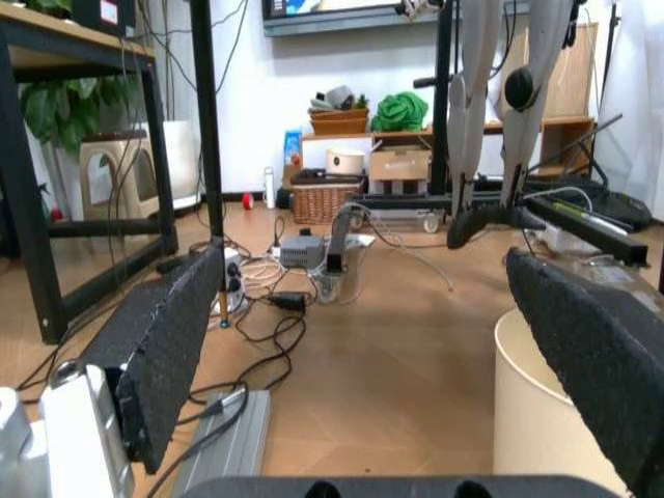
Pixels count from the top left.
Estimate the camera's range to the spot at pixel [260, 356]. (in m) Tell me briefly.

The range from the camera to the spot at pixel [260, 356] is 0.94 m.

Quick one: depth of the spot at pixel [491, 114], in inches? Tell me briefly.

The camera is separated from the spot at pixel [491, 114] by 88 in.

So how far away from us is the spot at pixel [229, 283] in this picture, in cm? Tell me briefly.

Relative to the camera, the spot at pixel [229, 283] sits at a depth of 109 cm.

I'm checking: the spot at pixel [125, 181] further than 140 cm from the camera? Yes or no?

Yes

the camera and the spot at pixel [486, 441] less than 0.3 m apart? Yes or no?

No

